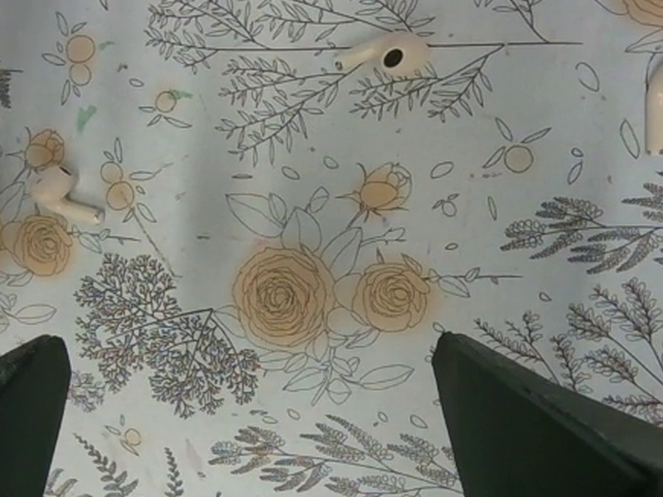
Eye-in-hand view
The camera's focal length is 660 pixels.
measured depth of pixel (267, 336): 256mm.
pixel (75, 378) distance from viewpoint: 272mm.
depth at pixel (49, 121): 262mm.
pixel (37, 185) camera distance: 251mm.
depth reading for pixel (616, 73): 228mm.
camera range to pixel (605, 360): 237mm.
